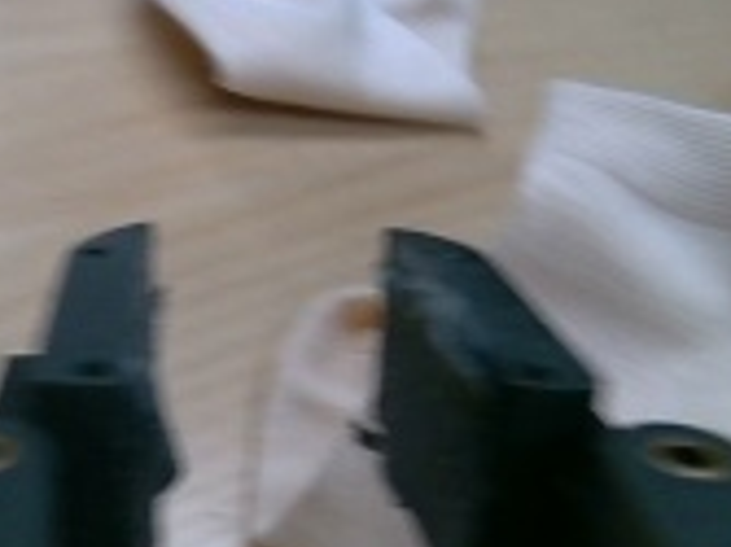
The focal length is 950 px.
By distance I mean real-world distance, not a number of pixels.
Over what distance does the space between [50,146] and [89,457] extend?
0.477 ft

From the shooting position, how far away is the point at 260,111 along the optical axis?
24.8 centimetres

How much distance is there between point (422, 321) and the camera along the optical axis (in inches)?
3.74

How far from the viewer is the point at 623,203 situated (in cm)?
15.3

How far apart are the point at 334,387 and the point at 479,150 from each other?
4.26 inches

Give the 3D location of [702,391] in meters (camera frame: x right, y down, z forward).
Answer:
(0.046, 0.017, 0.144)

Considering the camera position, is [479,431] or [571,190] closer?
[479,431]

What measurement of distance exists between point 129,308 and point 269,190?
13.9 cm

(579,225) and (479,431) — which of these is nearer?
(479,431)

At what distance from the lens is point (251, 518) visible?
162 mm

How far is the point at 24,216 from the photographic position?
0.189 m

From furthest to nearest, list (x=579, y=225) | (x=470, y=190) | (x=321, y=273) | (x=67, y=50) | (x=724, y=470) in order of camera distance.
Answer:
(x=470, y=190) → (x=67, y=50) → (x=321, y=273) → (x=579, y=225) → (x=724, y=470)

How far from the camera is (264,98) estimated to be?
0.238 meters

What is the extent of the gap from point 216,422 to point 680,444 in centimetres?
10.8

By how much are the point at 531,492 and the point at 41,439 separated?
0.040 meters

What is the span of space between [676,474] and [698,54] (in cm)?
33.7

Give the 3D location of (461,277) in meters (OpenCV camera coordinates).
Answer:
(0.009, 0.001, 0.101)

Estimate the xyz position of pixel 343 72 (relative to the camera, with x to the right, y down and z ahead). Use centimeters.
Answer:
(-0.7, -5.1, 24.7)

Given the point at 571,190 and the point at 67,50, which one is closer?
the point at 571,190

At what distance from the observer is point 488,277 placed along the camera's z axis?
102 millimetres

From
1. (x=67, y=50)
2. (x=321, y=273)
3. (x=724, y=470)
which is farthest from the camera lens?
(x=67, y=50)

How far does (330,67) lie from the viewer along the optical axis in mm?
245

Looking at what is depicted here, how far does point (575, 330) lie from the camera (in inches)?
5.77
